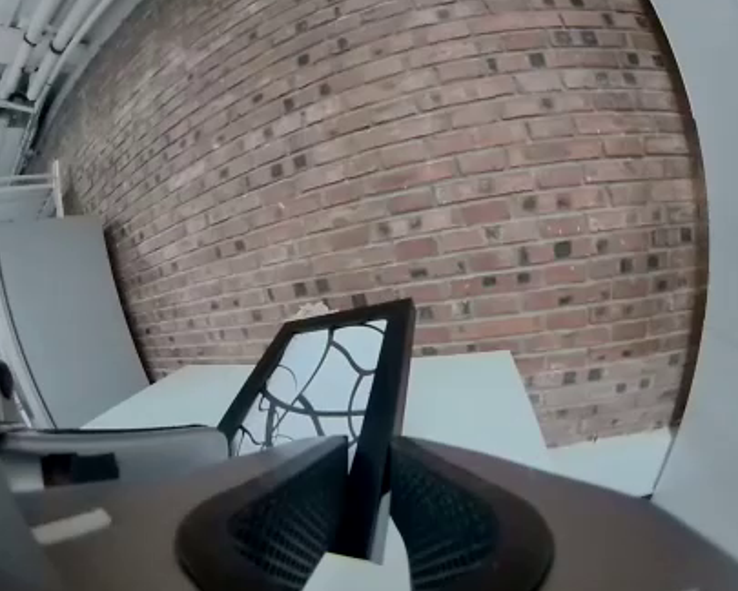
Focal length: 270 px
the spot at (556, 77) vs the spot at (363, 323), which is further away
the spot at (556, 77)
The spot at (268, 270) is further than the spot at (361, 232) by how much?
roughly 108mm
Tell me the distance from the viewpoint to the spot at (133, 196).
roughly 921mm
What distance is the spot at (565, 274) from the camera at?
roughly 580mm
At what distance from the camera does the spot at (421, 290) appear?
roughly 691mm
Calculate the distance from the spot at (565, 274) to the spot at (556, 77).
roughly 474mm
How much distance lies between the spot at (361, 232) and the spot at (421, 290), point to point?
roughly 214mm
Now find how far the spot at (133, 196) is from the spot at (268, 270).
roughly 776mm
